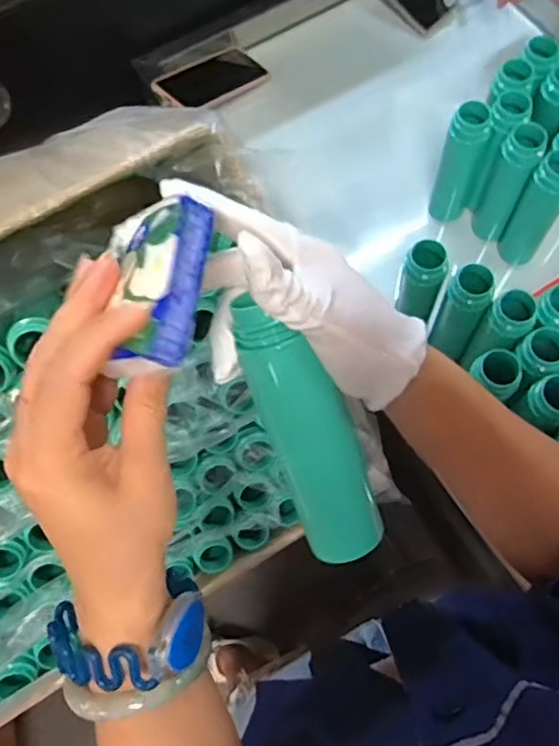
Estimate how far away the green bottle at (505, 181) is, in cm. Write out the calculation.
Endpoints: (537, 123), (476, 235)
Real size ≈ 15.9 cm
Apparent size = √((537 − 476)² + (235 − 123)²) = 128 px
Focal length ≈ 580 px
Depth = focal length × real size ÷ apparent size = 580 × 15.9 ÷ 128 = 72.0 cm
